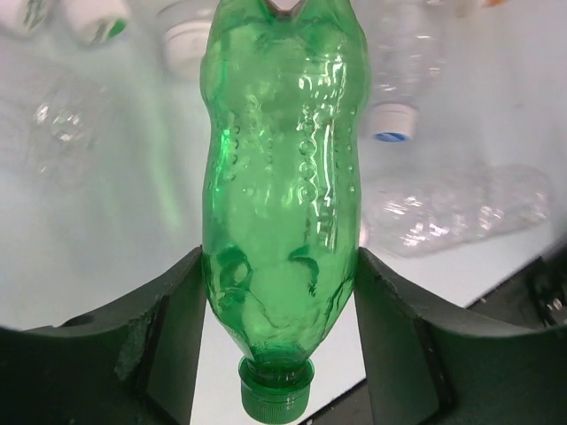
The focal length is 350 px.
Q: Could you estimate how far the surface at <85, 407> is from the camera (mm)?
A: 64mm
Q: I want to know how far the surface at <293, 371> is from the camera. (in mm)
A: 133mm
Q: For this image, determine the depth of the surface at <46, 115>. (in mm)
A: 172mm
Q: Which would the camera see as farther away: the surface at <97, 109> or the surface at <272, 117>?
A: the surface at <97, 109>
Q: what is distance of the surface at <423, 44> to the camera
(in mm)
A: 252mm
Q: Taking depth into account, what's the distance between the surface at <293, 371> and the surface at <272, 117> (mm)?
A: 94mm
Q: I need the actual distance from the surface at <423, 44> to the surface at <234, 166>, not the on-screen one. (in mm)
A: 214mm
Q: Judge whether the surface at <234, 166> lies more than 60mm away from the camera. Yes or no?
A: yes
